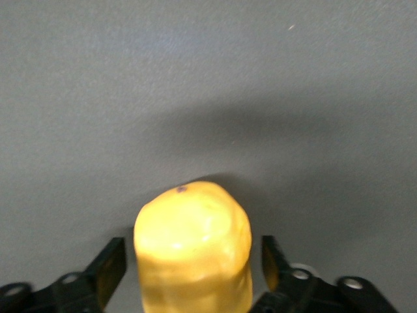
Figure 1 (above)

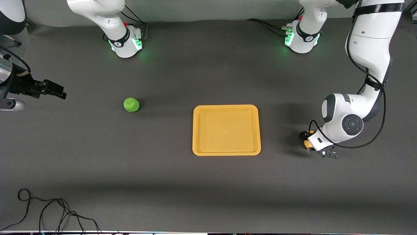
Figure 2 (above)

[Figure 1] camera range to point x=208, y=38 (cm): 13
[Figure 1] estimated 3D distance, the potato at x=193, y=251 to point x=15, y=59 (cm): 13
